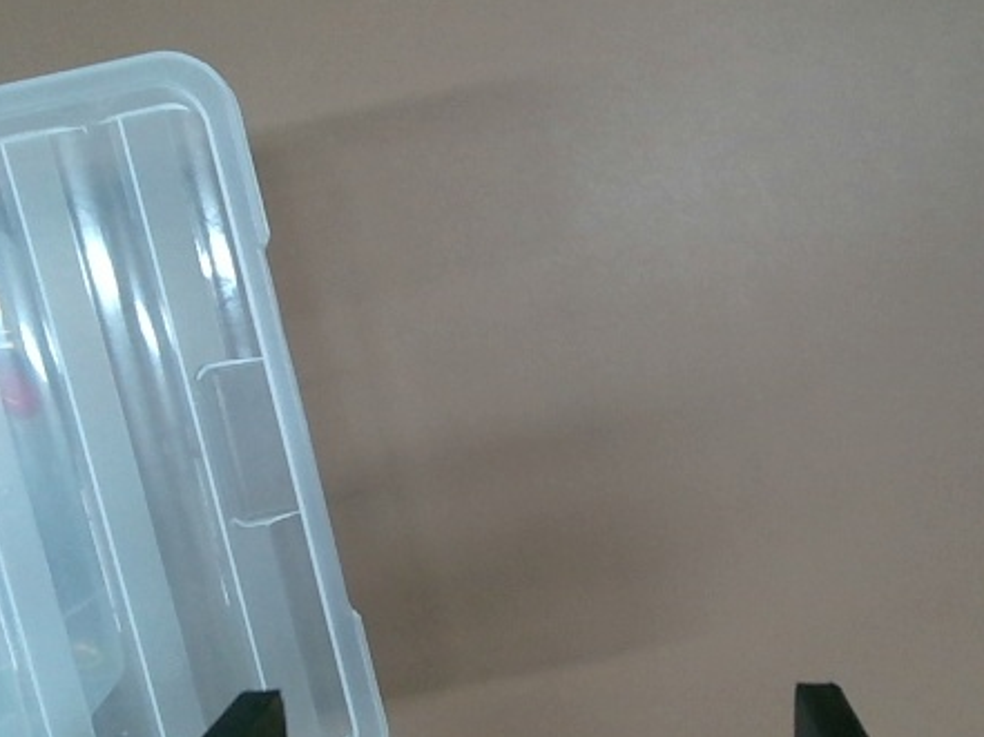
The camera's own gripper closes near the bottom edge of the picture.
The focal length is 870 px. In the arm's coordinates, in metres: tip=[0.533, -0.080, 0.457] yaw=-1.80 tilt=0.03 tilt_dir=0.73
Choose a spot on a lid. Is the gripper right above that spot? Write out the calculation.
Lid: pixel (110, 561)
Going straight down, the gripper lands at: (592, 406)
Offset right in the image ≈ -0.259 m
Offset up in the image ≈ -0.062 m
Image right, in the arm's axes = (cos(yaw), sin(yaw)) = (cos(-1.80), sin(-1.80)) = (-0.227, -0.974)
Image up, in the arm's axes = (-sin(yaw), cos(yaw)) = (0.974, -0.227)
Move = offset right × image right + offset up × image up = -0.259 × (-0.227, -0.974) + (-0.062) × (0.974, -0.227) = (-0.002, 0.266) m
Goal = tip + move = (0.533, -0.080) + (-0.002, 0.266) = (0.531, 0.186) m
Length of the move = √((-0.002)² + 0.266²) = 0.266 m
Lined up (within 0.02 m)? 0.266 ≥ 0.02, so no
